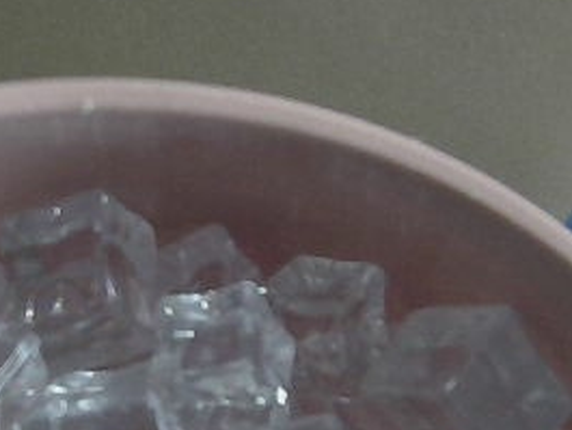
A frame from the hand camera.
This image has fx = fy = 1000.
Input: Range to the pink bowl at [186, 117]? Answer in cm. Tell me briefly.
Output: It's about 12.0 cm away.
Input: How far are the pink bowl at [186, 117] and pixel [430, 182] from each other? Answer in cm. Tell me briefly.
Output: That's roughly 3.2 cm.
Input: Tell me how far into the scene pixel [249, 286] sits, measured from the camera. Answer in cm. Tell me briefly.
Output: Roughly 16.0 cm from the viewpoint.
Input: From pixel [298, 227], how far is pixel [158, 113]? Answer in cm. Tell me briefly.
Output: About 5.2 cm, straight-line.
Input: What's the distance to pixel [91, 400] from the camera position? Answer in cm. Tell me briefly.
Output: It's roughly 15.9 cm from the lens.
Input: Estimate, in the real 3D scene, the distance from pixel [31, 152] to pixel [249, 286]. Answer in cm. Tell me briefly.
Output: Looks like 4.5 cm.
Input: What's the depth to pixel [158, 113]? Answer in cm. Tell me briefly.
Output: I'd estimate 11.8 cm.
